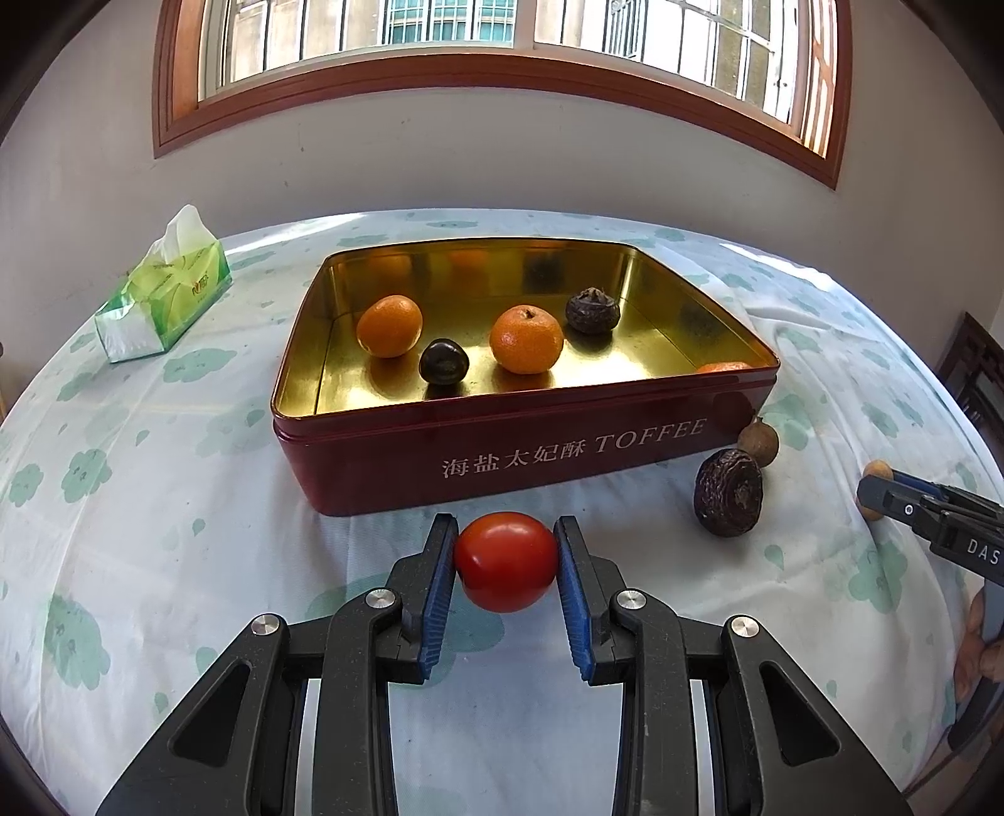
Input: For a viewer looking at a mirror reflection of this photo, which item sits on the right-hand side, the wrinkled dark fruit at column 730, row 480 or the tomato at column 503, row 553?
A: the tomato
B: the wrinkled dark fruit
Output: A: the tomato
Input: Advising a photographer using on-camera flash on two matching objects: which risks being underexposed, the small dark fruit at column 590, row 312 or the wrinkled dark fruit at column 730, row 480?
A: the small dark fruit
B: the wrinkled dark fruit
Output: A: the small dark fruit
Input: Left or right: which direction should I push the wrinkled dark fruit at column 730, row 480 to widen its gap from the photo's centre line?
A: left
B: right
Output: B: right
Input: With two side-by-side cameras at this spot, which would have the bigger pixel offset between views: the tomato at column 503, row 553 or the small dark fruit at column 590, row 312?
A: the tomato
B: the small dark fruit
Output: A: the tomato
